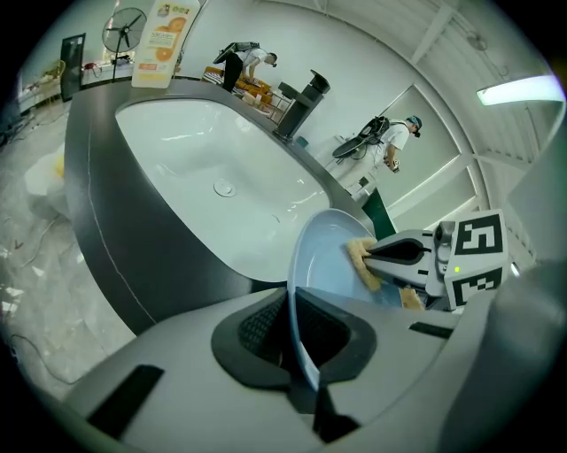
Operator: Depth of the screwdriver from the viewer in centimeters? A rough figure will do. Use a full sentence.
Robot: The camera can't see the screwdriver from here.
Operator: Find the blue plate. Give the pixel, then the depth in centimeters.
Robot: (325,257), 17 cm
